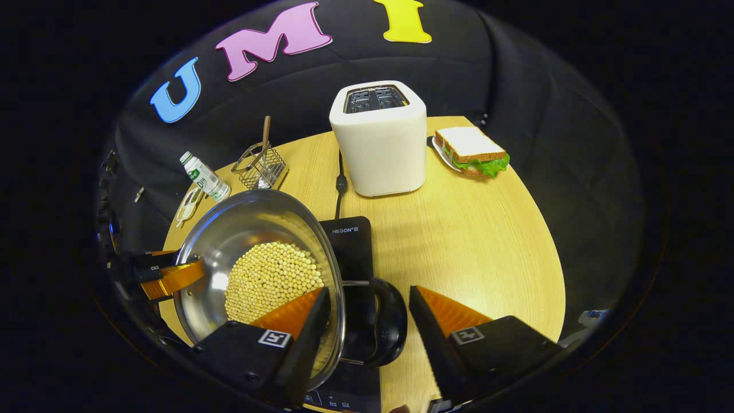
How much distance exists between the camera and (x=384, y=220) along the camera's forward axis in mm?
302

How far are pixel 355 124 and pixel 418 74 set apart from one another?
0.56 meters

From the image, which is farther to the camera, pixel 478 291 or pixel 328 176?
pixel 328 176

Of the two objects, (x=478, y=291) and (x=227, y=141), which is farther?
(x=227, y=141)

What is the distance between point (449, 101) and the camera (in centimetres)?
59.1

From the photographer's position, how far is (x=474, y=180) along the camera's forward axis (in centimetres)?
30.9

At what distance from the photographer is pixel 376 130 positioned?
0.670ft

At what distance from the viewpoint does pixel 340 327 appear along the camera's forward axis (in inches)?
3.80

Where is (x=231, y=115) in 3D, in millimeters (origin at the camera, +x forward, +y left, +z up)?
(492, 546, 437)

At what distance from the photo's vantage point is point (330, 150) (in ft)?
1.52

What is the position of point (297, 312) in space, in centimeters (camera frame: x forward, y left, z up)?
(9.6, 4.6, -7.5)

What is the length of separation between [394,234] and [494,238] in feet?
0.54

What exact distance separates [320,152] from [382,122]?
0.31m

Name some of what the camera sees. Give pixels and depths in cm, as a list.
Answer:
- cooktop (350, 240): 23.6 cm
- white toaster (378, 140): 21.9 cm
- pot (240, 223): 20.9 cm
- round wooden table (481, 240): 24.2 cm
- plate (445, 158): 33.9 cm

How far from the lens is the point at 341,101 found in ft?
0.81

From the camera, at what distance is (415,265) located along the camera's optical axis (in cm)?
24.6

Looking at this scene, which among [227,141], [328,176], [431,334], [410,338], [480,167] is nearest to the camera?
[431,334]

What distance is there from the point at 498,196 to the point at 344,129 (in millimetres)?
289
